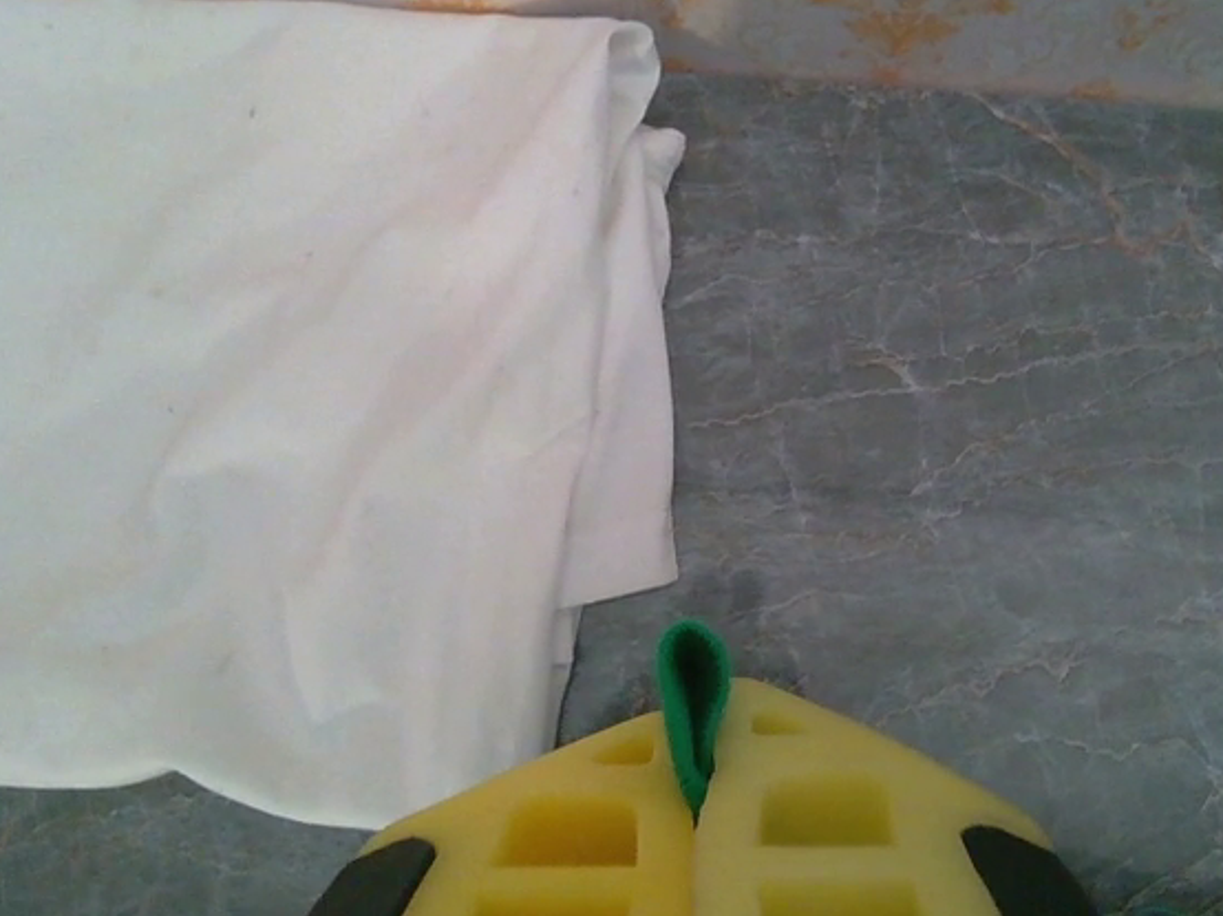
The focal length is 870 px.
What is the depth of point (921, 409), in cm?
26.6
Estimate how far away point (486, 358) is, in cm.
24.6
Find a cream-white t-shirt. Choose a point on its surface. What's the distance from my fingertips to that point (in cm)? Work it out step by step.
Where the fingertips would meet: at (700, 731), depth ≈ 9.4 cm
Cream-white t-shirt: at (283, 387), depth ≈ 25.1 cm
Forward = object depth - fingertip depth = 25.1 - 9.4 = 15.7 cm
Right of the fingertips ≈ -11.9 cm
Down from the fingertips ≈ -4.1 cm
Total distance = sqrt(forward^2 + right^2 + down^2) = sqrt(15.7^2 + (-11.9)^2 + (-4.1)^2) = 20.1 cm
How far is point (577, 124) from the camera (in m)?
0.242
